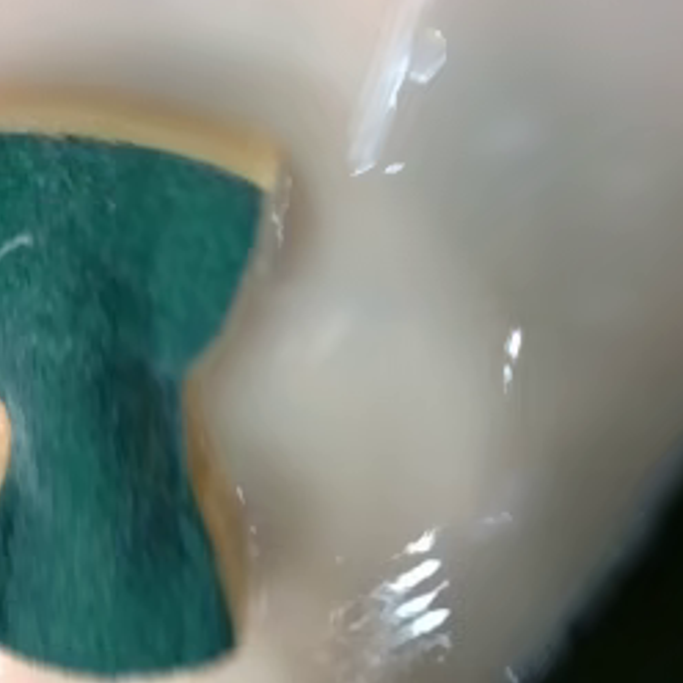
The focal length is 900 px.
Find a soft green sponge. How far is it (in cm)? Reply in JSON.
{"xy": [75, 202], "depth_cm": 12.3}
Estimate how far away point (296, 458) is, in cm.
17.1
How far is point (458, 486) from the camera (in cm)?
17.5
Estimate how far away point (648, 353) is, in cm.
16.4
